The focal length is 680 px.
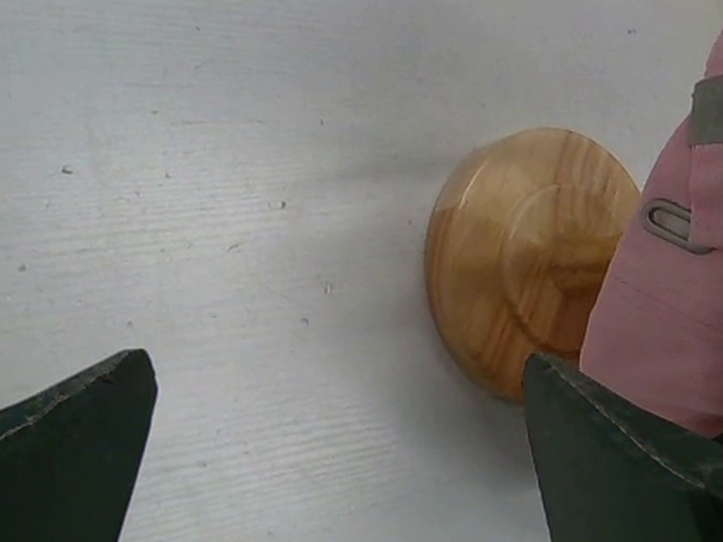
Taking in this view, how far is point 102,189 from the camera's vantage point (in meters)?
0.283

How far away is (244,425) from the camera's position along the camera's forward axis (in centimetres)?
30.4

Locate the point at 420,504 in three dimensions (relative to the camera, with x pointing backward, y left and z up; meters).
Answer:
(-0.342, -0.030, -0.120)

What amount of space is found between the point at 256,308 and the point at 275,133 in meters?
0.082

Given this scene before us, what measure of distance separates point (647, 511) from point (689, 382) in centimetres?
15.1

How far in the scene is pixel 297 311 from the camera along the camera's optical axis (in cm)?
31.9

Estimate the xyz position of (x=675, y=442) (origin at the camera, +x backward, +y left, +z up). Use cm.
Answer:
(-9.2, -4.3, -2.4)

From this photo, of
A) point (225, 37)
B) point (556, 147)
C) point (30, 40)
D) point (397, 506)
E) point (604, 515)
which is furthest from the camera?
point (556, 147)

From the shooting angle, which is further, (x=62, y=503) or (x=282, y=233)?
(x=282, y=233)

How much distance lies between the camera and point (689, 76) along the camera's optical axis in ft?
1.501

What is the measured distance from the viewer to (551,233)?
356 mm

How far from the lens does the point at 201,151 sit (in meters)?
0.303

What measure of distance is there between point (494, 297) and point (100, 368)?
241 millimetres

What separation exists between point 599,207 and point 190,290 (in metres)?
0.226

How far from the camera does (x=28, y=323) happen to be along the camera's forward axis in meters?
0.267

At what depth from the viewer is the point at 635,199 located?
0.396 metres

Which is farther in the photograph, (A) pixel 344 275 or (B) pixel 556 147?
(B) pixel 556 147

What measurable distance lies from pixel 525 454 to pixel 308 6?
0.263m

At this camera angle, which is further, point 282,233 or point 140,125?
point 282,233

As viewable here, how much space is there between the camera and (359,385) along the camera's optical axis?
332mm

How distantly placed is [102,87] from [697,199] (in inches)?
9.18

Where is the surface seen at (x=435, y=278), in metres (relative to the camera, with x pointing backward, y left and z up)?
(-0.343, -0.037, -0.004)

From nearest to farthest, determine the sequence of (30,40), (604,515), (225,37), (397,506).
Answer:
(604,515)
(30,40)
(225,37)
(397,506)
